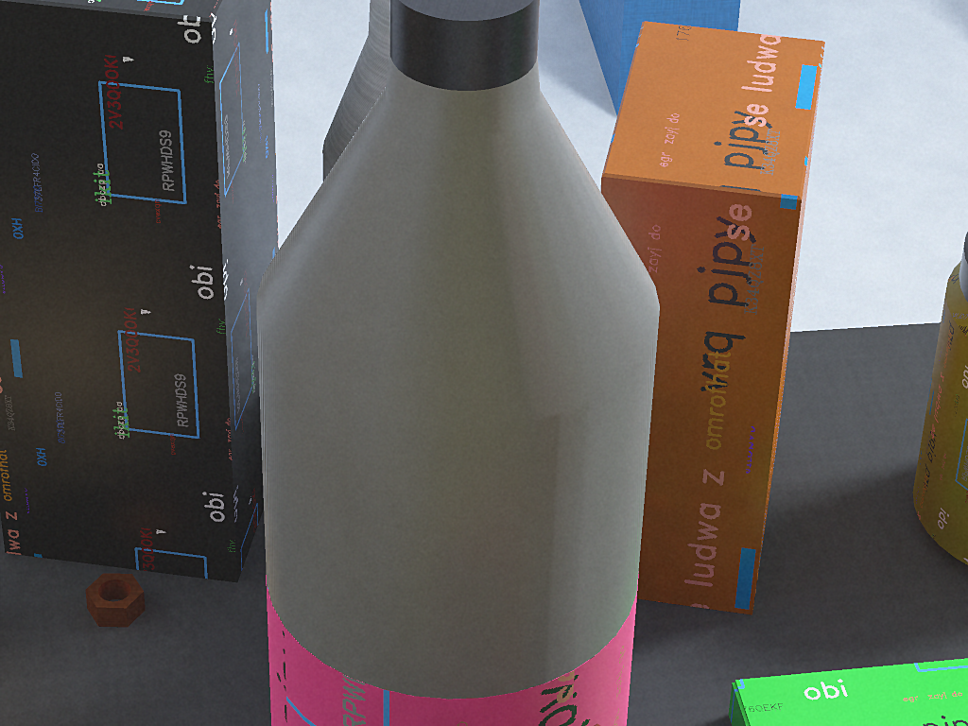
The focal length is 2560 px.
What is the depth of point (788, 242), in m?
0.73
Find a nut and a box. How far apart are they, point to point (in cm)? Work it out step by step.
Nut: at (112, 591), depth ~ 81.9 cm
Box: at (717, 285), depth ~ 74.7 cm
Gap across the image ~ 21.0 cm
Depth gap = 81.9 - 74.7 = 7.2 cm
Straight-line distance = sqrt(gap across the image**2 + depth gap**2) = sqrt(21.0**2 + 7.2**2) = 22.2 cm
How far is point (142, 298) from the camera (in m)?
0.76
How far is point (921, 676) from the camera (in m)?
0.78
